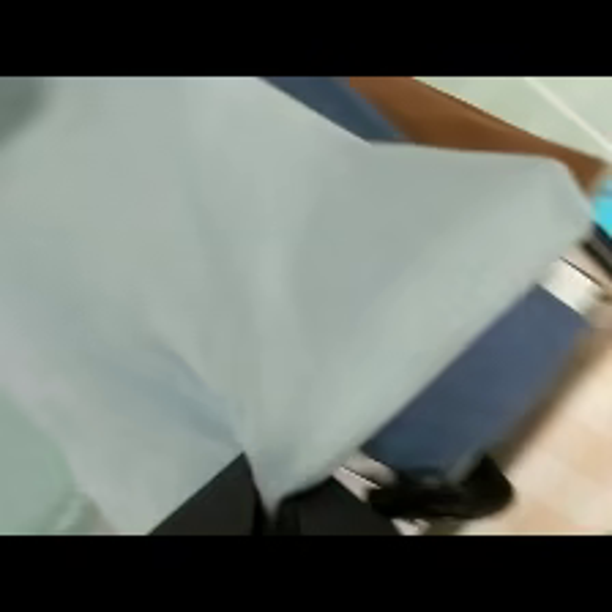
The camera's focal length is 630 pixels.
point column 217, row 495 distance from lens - 15.1 cm
